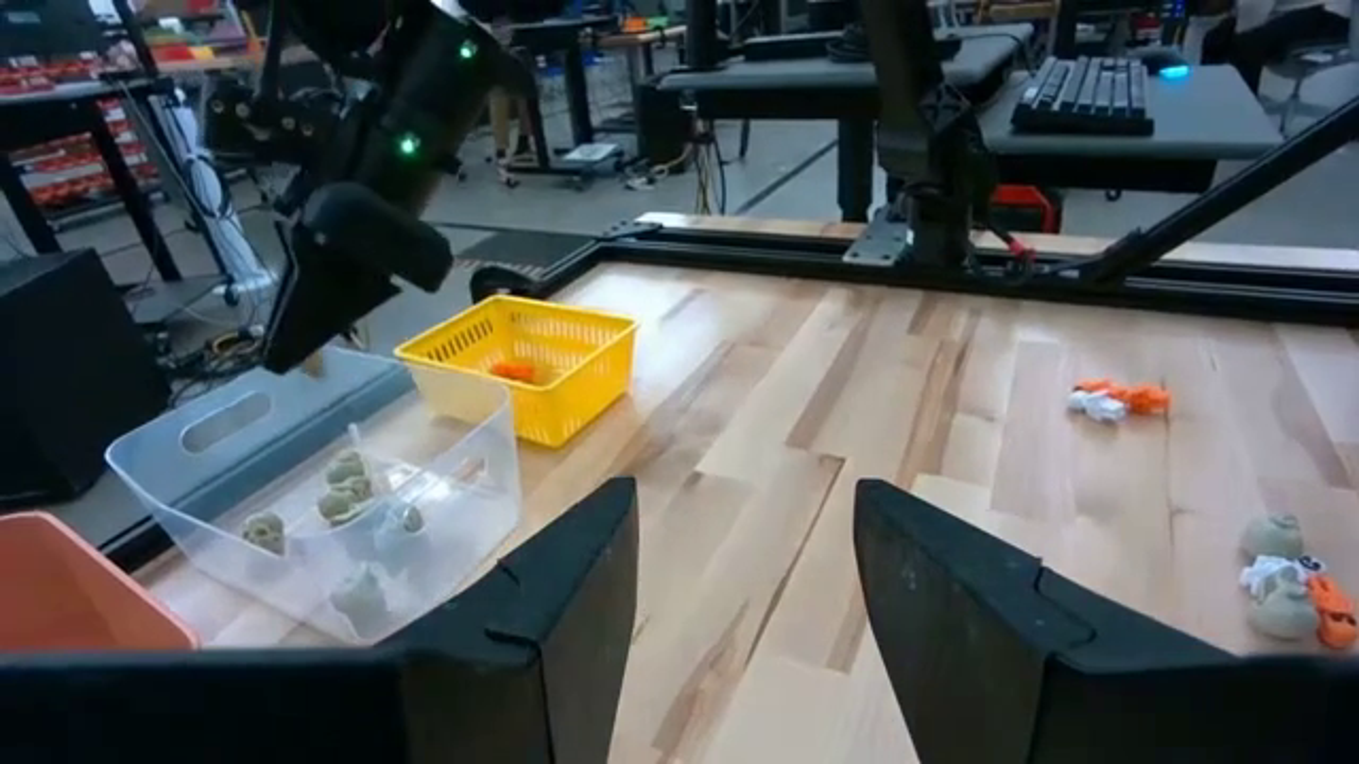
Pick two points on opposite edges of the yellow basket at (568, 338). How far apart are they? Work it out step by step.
True size ~ 16.9 cm
Opposite edges: (400, 347), (624, 388)
Size in the image = sqrt((624 - 400)**2 + (388 - 347)**2) = 228 px
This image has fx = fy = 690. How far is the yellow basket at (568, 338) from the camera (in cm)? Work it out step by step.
Depth = focal length * true size / size in the image = 690 * 16.9 / 228 = 51.1 cm
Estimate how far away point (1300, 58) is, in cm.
374.6
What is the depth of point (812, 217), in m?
3.29
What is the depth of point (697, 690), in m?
0.30
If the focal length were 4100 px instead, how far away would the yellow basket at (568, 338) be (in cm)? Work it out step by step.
Depth = focal length * true size / size in the image = 4100 * 16.9 / 228 = 303.9 cm
